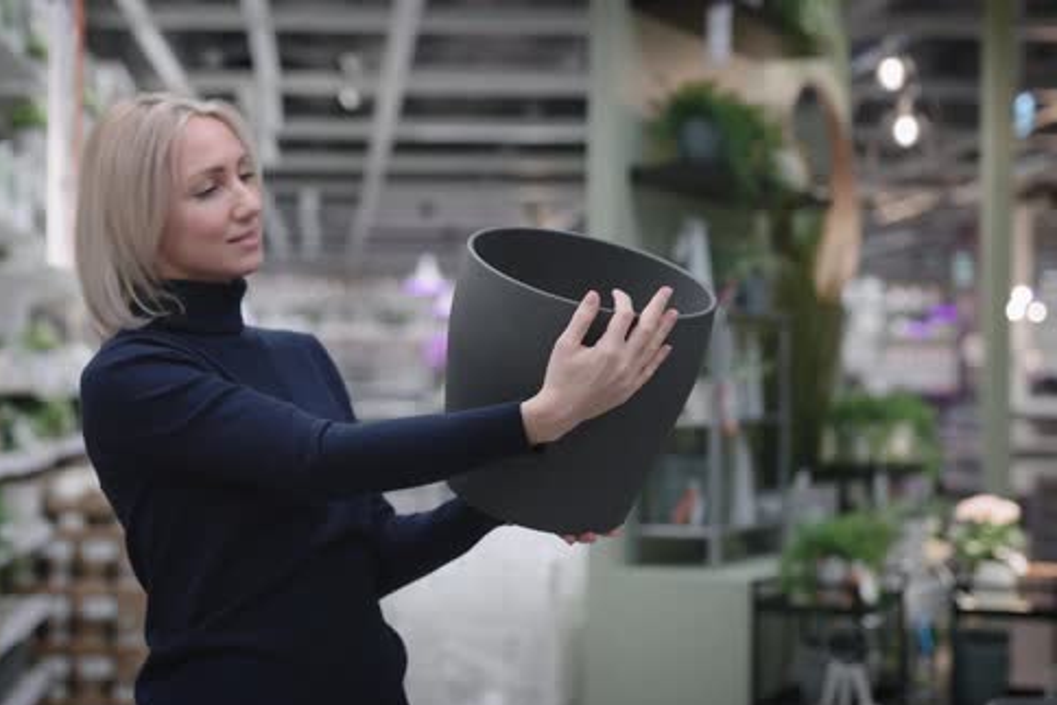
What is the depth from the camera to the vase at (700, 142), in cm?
438.7
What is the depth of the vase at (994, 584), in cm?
414.1
